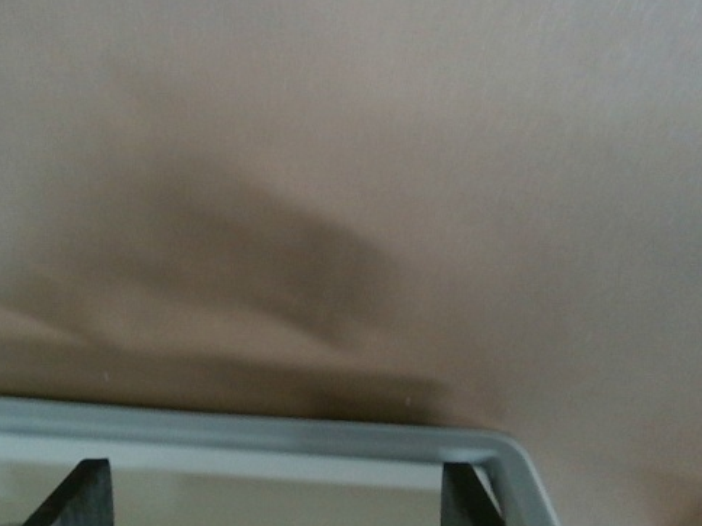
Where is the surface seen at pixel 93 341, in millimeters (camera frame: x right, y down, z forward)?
(-101, 31, 213)

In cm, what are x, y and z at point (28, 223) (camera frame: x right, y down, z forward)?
(-11.2, -1.4, 18.7)

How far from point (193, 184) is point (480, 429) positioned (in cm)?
15.6

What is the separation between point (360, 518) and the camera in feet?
0.741

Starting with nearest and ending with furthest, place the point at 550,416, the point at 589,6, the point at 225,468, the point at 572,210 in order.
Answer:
1. the point at 589,6
2. the point at 572,210
3. the point at 225,468
4. the point at 550,416

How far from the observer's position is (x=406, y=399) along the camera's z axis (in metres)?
0.232

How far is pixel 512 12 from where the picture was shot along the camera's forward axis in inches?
6.27

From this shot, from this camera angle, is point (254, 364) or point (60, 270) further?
point (254, 364)

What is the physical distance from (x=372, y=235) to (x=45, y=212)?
11.2 centimetres

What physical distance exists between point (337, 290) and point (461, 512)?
0.308ft

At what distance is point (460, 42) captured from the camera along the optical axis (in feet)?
0.535

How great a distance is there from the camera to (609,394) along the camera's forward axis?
232 mm

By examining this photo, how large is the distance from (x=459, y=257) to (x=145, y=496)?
0.504 feet

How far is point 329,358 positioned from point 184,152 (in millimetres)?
96

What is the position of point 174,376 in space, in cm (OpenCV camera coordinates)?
(-7.2, 4.6, 22.3)

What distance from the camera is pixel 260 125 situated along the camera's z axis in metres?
0.173

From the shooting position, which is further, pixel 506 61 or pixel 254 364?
pixel 254 364

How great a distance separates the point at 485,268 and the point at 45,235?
154mm

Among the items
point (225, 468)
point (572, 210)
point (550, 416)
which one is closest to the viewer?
point (572, 210)

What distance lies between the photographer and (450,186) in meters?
0.185

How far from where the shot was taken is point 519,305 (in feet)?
0.685

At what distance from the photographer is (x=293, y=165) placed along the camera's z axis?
7.07 inches

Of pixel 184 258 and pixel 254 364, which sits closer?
pixel 184 258
